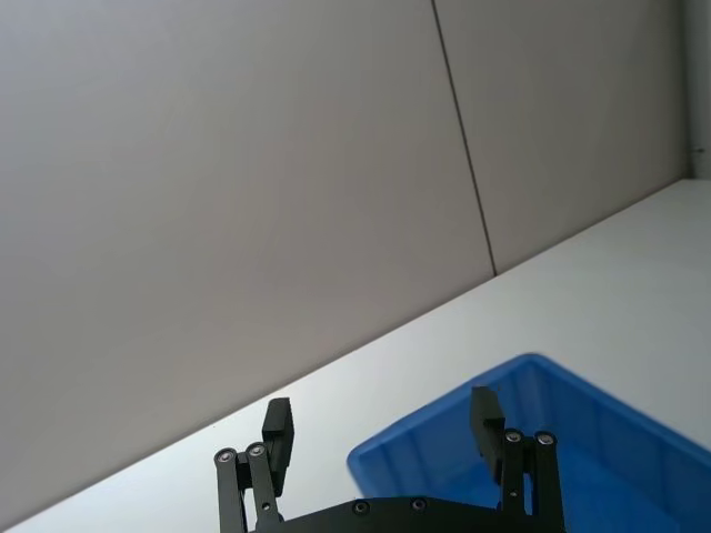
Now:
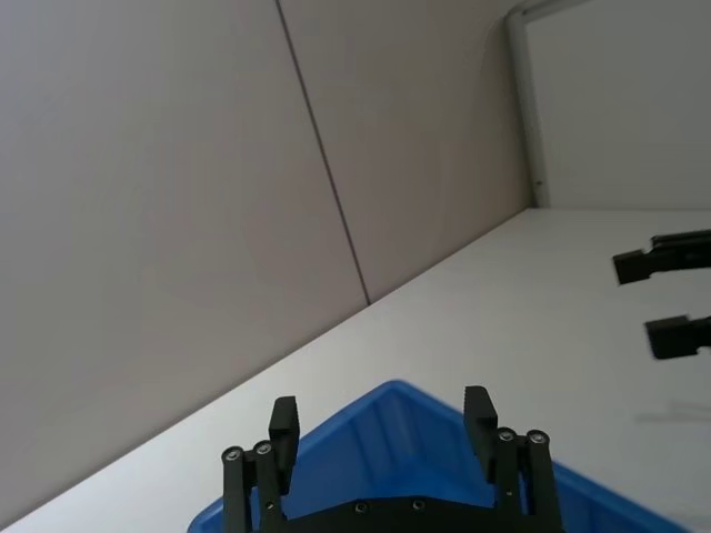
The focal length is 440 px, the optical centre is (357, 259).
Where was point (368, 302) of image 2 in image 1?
[494, 273]
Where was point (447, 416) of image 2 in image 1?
[590, 395]
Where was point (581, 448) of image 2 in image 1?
out of view
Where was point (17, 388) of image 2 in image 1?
[197, 326]
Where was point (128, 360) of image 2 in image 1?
[279, 311]
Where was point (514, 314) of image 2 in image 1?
[663, 297]
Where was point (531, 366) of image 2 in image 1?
[682, 355]
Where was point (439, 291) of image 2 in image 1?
[573, 266]
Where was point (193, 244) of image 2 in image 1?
[336, 210]
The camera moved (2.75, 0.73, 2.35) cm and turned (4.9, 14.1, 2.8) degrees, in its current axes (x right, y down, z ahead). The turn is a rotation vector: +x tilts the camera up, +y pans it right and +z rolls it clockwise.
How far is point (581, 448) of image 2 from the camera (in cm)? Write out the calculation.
In image 1: out of view, so can't triangulate
Estimated depth: about 32.4 cm
